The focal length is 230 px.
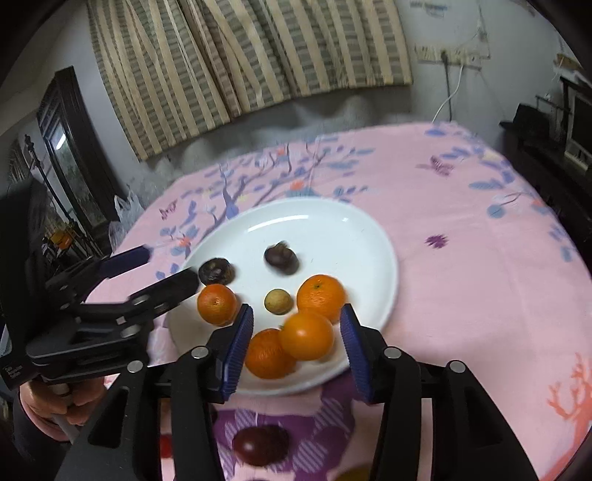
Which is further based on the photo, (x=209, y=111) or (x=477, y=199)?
(x=209, y=111)

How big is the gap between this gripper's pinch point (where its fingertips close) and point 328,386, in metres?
0.083

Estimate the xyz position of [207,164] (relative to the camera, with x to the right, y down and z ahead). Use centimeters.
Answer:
(-48.2, -46.9, 108.9)

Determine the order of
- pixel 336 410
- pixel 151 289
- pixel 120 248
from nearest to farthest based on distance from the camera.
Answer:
pixel 151 289 → pixel 336 410 → pixel 120 248

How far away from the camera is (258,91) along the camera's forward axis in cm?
73.0

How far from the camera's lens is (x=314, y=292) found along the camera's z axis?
0.187 meters

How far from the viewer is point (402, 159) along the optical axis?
372 millimetres

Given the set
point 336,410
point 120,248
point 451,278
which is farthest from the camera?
point 120,248

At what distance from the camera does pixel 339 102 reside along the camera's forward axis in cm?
80.6

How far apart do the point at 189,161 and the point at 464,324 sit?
1.310m

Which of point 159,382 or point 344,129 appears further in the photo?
point 344,129

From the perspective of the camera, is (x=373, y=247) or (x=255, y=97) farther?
(x=255, y=97)

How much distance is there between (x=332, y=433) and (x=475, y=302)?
170 millimetres

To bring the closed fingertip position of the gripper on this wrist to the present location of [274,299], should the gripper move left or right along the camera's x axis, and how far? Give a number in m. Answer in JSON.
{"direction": "left", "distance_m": 0.023}

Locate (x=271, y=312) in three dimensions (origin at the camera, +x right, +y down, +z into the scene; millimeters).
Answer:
(-26, 59, 218)

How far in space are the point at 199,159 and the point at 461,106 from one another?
1325 millimetres

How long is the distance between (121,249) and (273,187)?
41.0cm

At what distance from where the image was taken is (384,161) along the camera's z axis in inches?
15.10

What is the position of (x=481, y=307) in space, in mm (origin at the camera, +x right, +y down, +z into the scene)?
(170, 51, 156)

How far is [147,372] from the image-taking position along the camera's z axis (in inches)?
2.37

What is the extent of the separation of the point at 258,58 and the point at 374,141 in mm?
591

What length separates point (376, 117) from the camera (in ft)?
2.693

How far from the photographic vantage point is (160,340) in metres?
0.238

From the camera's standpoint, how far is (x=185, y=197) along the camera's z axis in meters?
0.513

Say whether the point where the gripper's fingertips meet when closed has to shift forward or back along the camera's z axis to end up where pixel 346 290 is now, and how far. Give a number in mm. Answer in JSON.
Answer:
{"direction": "forward", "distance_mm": 90}

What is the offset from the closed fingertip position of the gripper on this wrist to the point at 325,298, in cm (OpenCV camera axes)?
(2.2, 0.1, 5.2)

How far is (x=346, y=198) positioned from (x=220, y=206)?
0.798 feet
